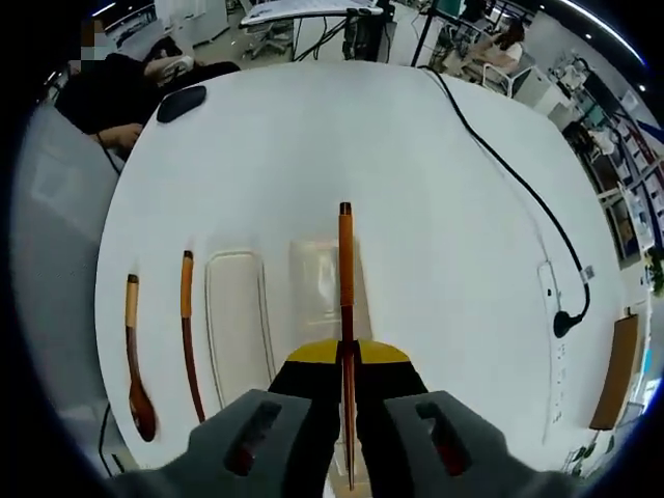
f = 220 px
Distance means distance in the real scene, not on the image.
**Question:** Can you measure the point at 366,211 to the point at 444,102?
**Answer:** I'd say 11 inches.

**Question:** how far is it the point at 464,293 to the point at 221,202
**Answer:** They're about 10 inches apart.

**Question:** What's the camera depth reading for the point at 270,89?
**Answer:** Depth: 10 inches.

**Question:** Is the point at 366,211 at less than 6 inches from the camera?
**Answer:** No

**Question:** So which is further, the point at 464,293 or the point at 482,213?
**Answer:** The point at 482,213.

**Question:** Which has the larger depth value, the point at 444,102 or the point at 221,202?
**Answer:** It would be the point at 444,102.

